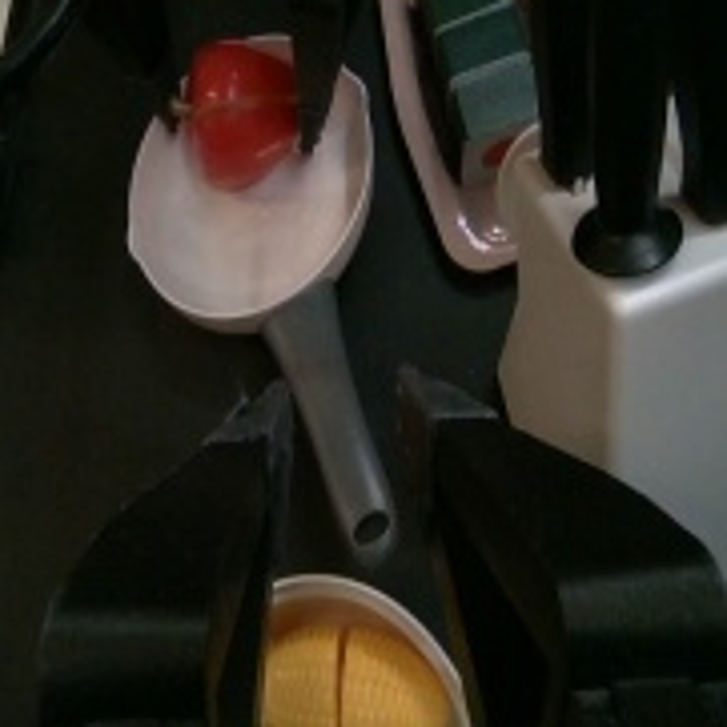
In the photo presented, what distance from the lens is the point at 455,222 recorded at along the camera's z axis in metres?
0.294

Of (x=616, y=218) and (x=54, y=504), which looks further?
(x=54, y=504)

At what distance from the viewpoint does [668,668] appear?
75 mm

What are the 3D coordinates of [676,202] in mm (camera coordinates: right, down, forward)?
(77, -30, 161)

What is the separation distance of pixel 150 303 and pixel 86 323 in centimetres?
3.2

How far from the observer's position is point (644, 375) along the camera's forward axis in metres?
0.161

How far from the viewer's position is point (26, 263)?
0.996 feet

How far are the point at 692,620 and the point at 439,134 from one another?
25.2 cm

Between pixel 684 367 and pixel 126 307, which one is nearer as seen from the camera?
pixel 684 367

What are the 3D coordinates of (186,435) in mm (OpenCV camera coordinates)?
(-79, 24, 278)

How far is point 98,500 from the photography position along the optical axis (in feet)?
0.889

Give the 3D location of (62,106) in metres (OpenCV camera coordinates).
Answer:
(-0.165, -0.106, 0.330)

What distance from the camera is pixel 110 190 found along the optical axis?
31.2 cm

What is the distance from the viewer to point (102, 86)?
1.089 feet

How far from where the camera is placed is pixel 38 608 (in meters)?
0.260

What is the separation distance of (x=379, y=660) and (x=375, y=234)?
0.146 m

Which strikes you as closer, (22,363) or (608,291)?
(608,291)

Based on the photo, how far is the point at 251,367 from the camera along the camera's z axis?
0.934 ft

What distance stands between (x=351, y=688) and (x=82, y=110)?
0.261 metres

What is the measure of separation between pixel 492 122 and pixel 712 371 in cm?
13.8

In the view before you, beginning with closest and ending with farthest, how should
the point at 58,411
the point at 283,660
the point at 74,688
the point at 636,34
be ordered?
the point at 74,688 < the point at 636,34 < the point at 283,660 < the point at 58,411

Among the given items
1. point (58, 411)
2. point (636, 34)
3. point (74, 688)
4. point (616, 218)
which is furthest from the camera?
point (58, 411)
